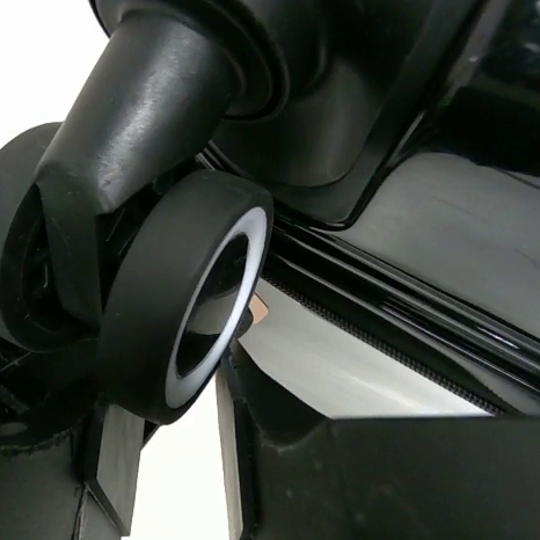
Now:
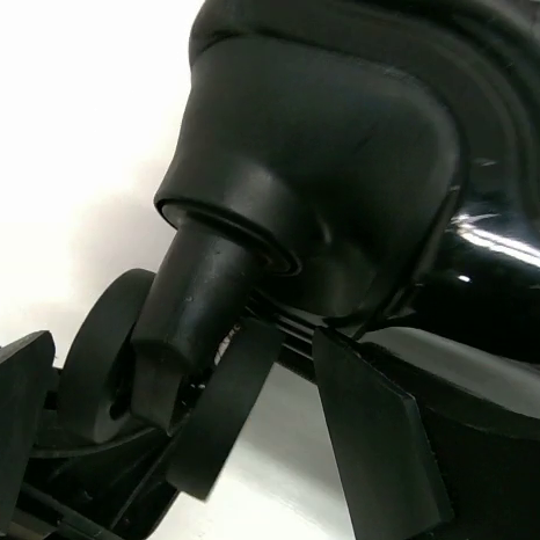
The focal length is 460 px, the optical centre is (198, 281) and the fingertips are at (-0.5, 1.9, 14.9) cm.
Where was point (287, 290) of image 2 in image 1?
[261, 154]
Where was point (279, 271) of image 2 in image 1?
[251, 113]
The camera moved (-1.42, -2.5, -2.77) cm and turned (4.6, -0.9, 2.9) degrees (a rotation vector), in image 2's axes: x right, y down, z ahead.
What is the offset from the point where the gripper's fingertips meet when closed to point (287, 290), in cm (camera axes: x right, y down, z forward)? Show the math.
In image 1: (261, 154)
Lens distortion: small
Without the rotation = (261, 154) rotated by (-4.6, 0.9, -2.9) degrees = (262, 190)
Parallax in y = 190 - 290 = -100 px
Pixels from centre = 190 - 281 = -91 px
Depth = (focal length * move down - pixels from centre * move ahead) / parallax = (460 * (-2.5) - (-91) * (-2.77)) / (-100) = (-1150 - 252.07) / (-100) = -1402.07 / (-100) = 14.0 cm
Right of the camera = (x - centre x) * depth / focal length = (287 - 198) * 14.0 / 460 = 2.7 cm
Down from the camera = (y - centre y) * depth / focal length = (290 - 281) * 14.0 / 460 = 0.3 cm
From the fingertips = (right, down, depth) - fingertips = (2.7, 0.3, 14.0) - (-0.5, 1.9, 14.9) = (3.2, -1.6, -0.9) cm
Between the fingers? maybe
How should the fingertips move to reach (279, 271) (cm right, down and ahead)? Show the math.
In image 1: (251, 113)
Lens distortion: small
Without the rotation = (251, 113) rotated by (-4.6, 0.9, -2.9) degrees = (249, 151)
Parallax in y = 151 - 271 = -120 px
Pixels from centre = 151 - 281 = -130 px
Depth = (focal length * move down - pixels from centre * move ahead) / parallax = (460 * (-2.5) - (-130) * (-2.77)) / (-120) = (-1150 - 360.1) / (-120) = -1510.1 / (-120) = 12.6 cm
Right of the camera = (x - centre x) * depth / focal length = (279 - 198) * 12.6 / 460 = 2.2 cm
Down from the camera = (y - centre y) * depth / focal length = (271 - 281) * 12.6 / 460 = -0.3 cm
From the fingertips = (right, down, depth) - fingertips = (2.2, -0.3, 12.6) - (-0.5, 1.9, 14.9) = (2.7, -2.2, -2.3) cm
Between the fingers? no
